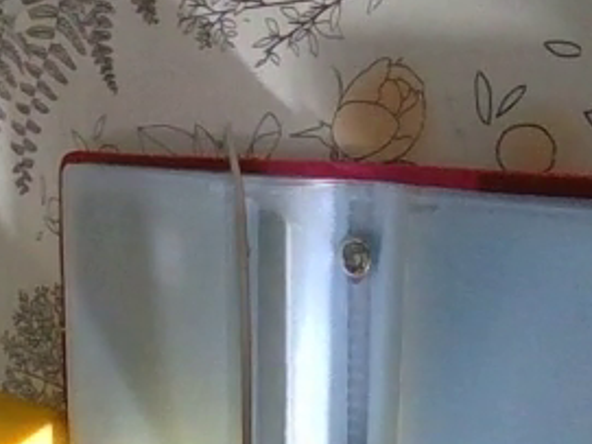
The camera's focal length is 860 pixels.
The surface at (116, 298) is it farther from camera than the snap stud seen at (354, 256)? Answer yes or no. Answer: yes
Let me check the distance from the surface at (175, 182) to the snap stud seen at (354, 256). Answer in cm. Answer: Looks like 4 centimetres.
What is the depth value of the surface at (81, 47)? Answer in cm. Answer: Maybe 19 centimetres.
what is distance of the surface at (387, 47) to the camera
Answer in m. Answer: Looks like 0.14 metres.
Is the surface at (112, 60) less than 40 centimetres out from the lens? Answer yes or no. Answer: yes
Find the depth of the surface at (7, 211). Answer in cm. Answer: 22 centimetres or so.
